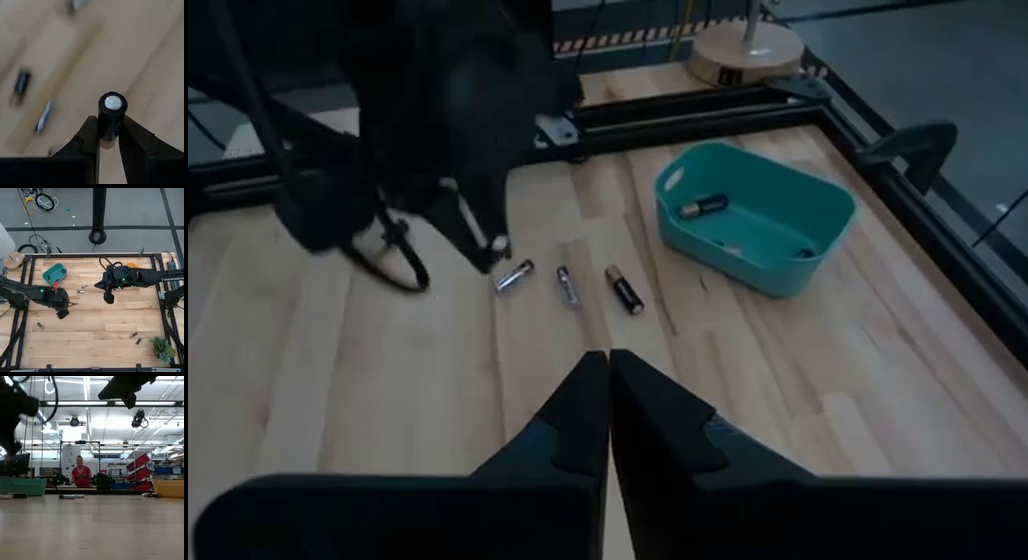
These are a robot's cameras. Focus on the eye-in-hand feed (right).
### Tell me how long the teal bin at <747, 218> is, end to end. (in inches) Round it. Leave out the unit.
6

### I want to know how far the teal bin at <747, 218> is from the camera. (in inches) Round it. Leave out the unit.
19

